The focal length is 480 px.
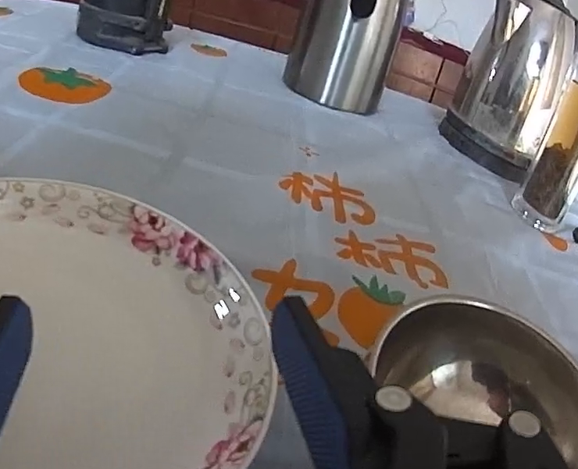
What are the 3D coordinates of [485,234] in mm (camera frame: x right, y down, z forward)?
(180, 4, 408)

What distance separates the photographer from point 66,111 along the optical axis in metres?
0.347

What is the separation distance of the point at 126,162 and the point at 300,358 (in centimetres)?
24.6

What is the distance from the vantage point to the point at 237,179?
1.122ft

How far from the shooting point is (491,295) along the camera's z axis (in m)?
0.329

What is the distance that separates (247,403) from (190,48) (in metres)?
0.557

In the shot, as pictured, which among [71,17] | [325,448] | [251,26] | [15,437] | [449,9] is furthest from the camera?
[449,9]

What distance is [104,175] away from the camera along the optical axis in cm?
29.0

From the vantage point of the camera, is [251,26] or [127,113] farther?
[251,26]

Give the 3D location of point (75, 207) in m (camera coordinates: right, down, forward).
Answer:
(-0.098, -0.012, 0.205)

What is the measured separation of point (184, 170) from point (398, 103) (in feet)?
1.522

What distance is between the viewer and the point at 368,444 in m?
0.078

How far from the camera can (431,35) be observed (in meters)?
2.393

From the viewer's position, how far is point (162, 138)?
358mm

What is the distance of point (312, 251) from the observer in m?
0.298

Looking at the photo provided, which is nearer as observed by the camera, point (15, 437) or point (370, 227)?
point (15, 437)

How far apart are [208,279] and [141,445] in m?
0.074

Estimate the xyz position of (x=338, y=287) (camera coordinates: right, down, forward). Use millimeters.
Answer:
(29, 31, 276)

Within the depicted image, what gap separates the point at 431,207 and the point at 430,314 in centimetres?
24.2

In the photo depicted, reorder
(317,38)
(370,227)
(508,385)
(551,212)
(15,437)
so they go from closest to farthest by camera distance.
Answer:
(15,437)
(508,385)
(370,227)
(551,212)
(317,38)

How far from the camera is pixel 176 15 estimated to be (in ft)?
6.668

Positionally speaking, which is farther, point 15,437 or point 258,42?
point 258,42

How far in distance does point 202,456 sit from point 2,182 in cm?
15.0
